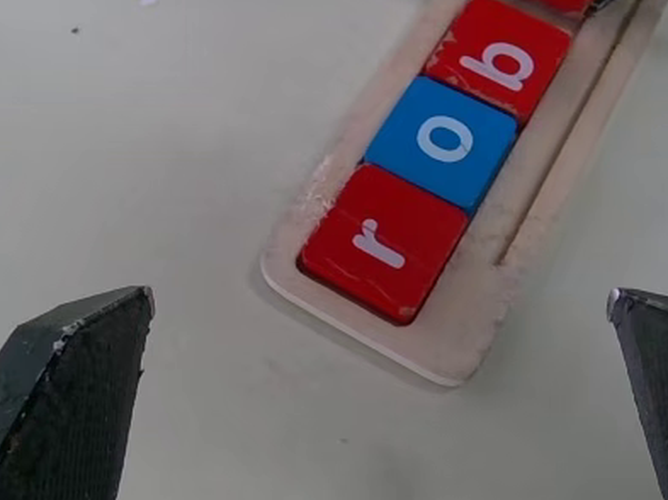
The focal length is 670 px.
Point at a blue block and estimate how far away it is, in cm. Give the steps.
Pixel: (447, 142)
Edges: (389, 114), (499, 169)
Apparent size = √((499 − 389)² + (169 − 114)²) = 123 px
Real size ≈ 3.2 cm
Depth = focal length × real size ÷ apparent size = 670 × 3.2 ÷ 123 = 17.4 cm
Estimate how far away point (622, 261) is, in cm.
17.1
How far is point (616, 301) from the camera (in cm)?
10.1
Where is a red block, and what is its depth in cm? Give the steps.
Pixel: (383, 244)
Edges: (350, 298), (413, 185)
Apparent size = √((413 − 350)² + (298 − 185)²) = 129 px
Real size ≈ 3.4 cm
Depth = focal length × real size ÷ apparent size = 670 × 3.4 ÷ 129 = 17.7 cm
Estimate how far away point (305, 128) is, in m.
0.188
